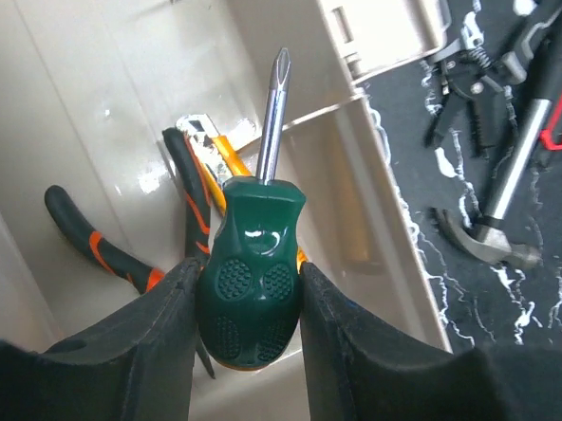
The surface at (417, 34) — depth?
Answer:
~7 inches.
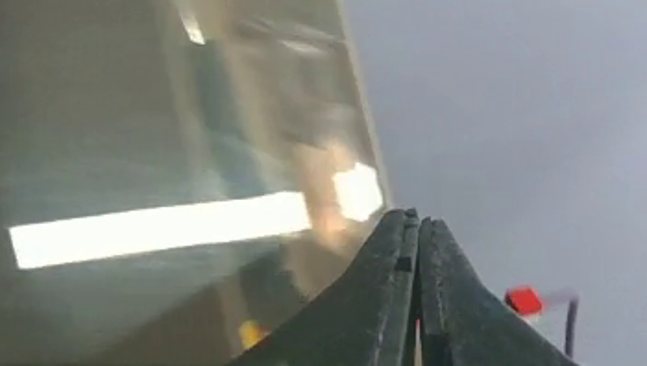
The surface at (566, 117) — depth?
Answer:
~34 inches.
